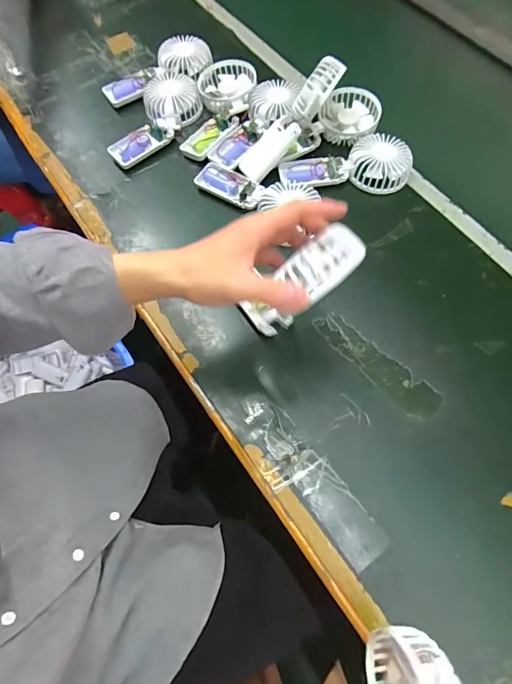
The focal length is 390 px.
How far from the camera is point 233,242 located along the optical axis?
315 millimetres

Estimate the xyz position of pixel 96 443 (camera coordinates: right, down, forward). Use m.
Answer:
(-0.209, 0.133, 0.515)

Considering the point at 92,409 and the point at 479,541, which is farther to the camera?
the point at 92,409

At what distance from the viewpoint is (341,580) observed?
372 mm

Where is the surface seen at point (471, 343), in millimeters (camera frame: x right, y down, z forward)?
(256, 1, 458)

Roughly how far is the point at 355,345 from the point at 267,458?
0.166m

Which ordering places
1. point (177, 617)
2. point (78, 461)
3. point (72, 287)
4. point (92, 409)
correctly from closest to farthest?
1. point (72, 287)
2. point (177, 617)
3. point (78, 461)
4. point (92, 409)

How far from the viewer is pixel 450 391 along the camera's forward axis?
43.8cm

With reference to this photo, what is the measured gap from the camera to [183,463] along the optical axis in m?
0.602

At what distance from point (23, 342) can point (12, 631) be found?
0.247 m

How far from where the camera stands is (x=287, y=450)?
0.417 meters

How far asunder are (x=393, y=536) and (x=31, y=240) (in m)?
0.433

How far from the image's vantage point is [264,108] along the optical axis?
566mm

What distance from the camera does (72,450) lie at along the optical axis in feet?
1.621

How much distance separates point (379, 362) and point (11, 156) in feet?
2.687

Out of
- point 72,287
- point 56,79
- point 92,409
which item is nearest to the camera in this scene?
point 72,287

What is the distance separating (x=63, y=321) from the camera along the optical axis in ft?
1.119

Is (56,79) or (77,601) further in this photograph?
(56,79)

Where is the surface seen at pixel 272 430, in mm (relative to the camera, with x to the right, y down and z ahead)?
(18, 96, 426)

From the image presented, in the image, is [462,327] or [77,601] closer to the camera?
[77,601]

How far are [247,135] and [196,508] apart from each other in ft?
1.802

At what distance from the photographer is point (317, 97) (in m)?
0.492

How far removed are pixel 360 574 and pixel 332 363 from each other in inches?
8.40
